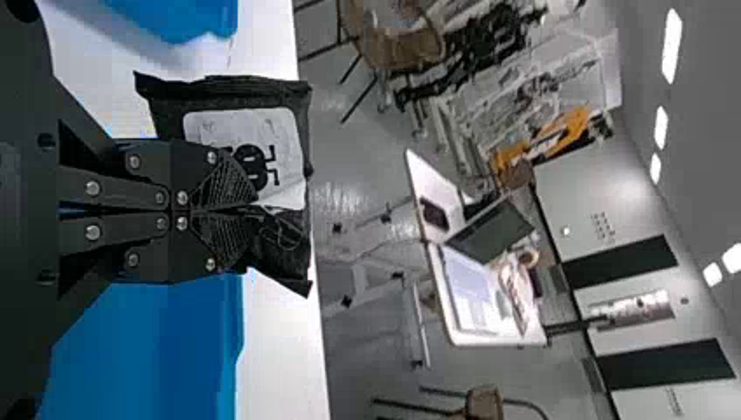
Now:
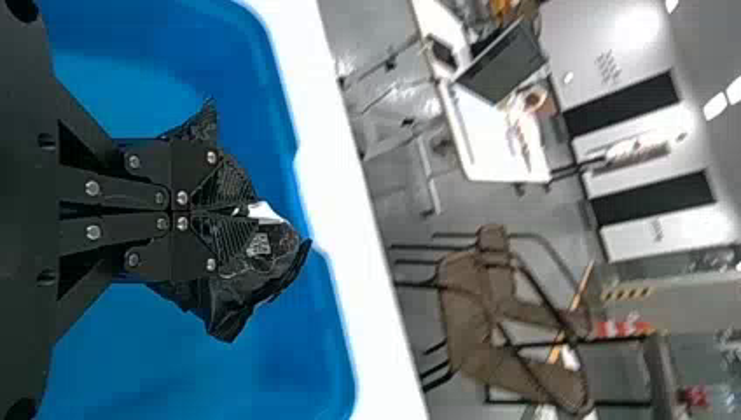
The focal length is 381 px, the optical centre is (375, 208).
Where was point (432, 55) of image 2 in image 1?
[423, 218]
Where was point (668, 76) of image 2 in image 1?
[663, 240]
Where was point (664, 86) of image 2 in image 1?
[660, 249]
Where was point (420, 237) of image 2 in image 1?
[407, 390]
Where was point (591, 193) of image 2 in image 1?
[596, 351]
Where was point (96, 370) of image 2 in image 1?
out of view
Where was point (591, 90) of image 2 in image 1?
[588, 245]
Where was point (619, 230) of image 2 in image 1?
[632, 396]
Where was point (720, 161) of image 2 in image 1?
[728, 331]
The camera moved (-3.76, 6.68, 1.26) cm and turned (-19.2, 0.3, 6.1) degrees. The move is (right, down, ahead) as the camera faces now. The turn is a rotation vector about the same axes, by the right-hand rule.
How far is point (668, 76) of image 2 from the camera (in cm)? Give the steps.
Same point in image 1: (663, 240)
Lens distortion: small
Without the rotation = (663, 240) rotated by (19.2, -0.3, -6.1) degrees = (667, 78)
Shift in y = 78 - 76 = 2 px, too small to triangulate
Depth by eye ≈ 619.6 cm
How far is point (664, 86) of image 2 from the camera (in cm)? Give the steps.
Same point in image 1: (660, 249)
Lens distortion: small
Without the rotation = (660, 249) rotated by (19.2, -0.3, -6.1) degrees = (662, 88)
Shift in x = 662 - 664 = -2 px, too small to triangulate
Depth by eye ≈ 623.9 cm
